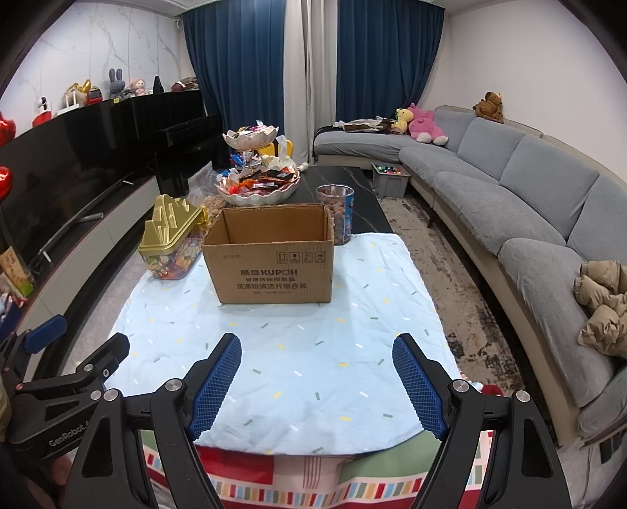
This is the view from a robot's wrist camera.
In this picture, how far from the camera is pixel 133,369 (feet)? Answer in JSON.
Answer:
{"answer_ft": 1.1}
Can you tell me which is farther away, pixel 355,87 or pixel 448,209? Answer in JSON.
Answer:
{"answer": "pixel 355,87"}
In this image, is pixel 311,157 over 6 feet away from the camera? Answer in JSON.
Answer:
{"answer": true}
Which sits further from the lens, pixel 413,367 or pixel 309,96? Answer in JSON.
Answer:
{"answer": "pixel 309,96"}
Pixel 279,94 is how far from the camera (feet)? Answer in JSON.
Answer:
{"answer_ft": 7.0}
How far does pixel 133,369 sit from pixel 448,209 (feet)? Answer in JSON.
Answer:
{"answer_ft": 4.9}
